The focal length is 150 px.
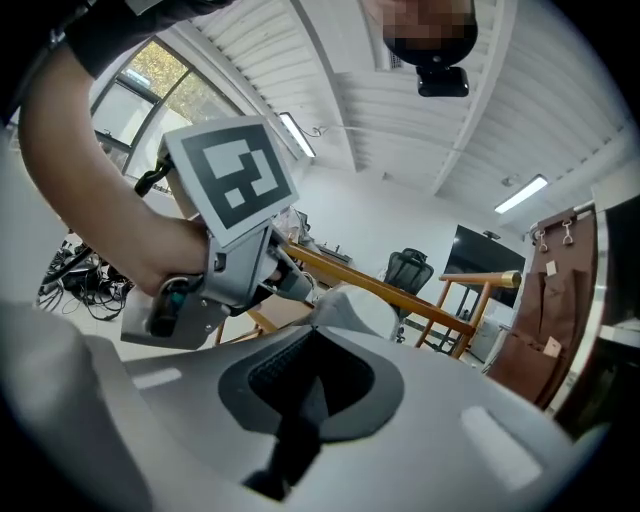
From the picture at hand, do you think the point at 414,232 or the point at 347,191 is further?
the point at 347,191

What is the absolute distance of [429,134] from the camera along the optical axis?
1545mm

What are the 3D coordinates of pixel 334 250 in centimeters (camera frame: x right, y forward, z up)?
(37.6, 316.8, 5.1)

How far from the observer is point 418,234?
263.4 cm

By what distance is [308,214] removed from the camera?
137.33 inches

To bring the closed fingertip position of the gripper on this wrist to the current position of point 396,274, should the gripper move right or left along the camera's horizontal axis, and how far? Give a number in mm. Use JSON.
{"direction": "right", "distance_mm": 900}

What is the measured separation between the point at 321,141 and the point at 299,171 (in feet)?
3.277

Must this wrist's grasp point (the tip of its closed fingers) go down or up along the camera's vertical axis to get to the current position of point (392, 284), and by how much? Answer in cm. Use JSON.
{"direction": "down", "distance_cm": 30.5}

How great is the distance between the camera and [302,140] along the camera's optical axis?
7.811ft

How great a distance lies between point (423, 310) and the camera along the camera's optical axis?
0.241m

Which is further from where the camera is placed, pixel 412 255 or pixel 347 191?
pixel 347 191

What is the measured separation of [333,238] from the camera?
3218mm

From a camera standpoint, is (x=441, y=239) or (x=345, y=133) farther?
(x=441, y=239)

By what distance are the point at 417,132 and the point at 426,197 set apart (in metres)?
1.438

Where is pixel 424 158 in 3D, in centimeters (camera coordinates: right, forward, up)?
(188.1, 203.6, 165.1)

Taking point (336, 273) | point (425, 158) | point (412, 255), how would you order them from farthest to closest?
point (425, 158) → point (412, 255) → point (336, 273)

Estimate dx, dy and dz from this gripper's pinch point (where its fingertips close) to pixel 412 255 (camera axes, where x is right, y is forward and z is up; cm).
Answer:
(104.6, 136.5, 2.5)

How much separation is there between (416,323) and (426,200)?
2.518m

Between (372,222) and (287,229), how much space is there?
6.452 feet

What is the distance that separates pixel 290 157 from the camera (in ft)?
11.191

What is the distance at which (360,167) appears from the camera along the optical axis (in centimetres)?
318.9

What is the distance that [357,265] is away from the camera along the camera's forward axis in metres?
2.983

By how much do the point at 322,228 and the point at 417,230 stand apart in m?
1.999

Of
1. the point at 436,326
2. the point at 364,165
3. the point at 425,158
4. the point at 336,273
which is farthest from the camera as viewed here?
the point at 364,165

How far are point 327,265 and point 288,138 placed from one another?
148.49 inches

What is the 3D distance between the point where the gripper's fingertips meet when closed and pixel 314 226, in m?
3.356

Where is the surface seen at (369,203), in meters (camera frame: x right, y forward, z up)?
(1.135, 3.051, 1.066)
